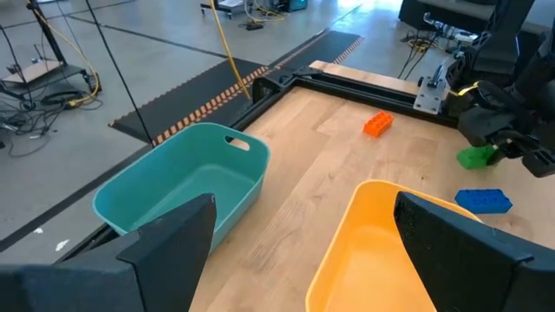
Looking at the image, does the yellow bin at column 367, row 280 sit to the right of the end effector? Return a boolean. True
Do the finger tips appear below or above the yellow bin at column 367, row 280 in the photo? Above.
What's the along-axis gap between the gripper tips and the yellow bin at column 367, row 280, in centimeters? ~16.5 cm.
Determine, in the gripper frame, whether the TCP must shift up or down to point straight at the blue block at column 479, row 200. Down.
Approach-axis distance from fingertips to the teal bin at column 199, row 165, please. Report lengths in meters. ~0.332 m.
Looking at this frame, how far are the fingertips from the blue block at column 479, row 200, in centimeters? ~40.9 cm.
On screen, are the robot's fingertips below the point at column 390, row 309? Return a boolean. False.
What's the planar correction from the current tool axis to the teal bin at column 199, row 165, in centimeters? Left 14.2 cm; down 11.1 cm.
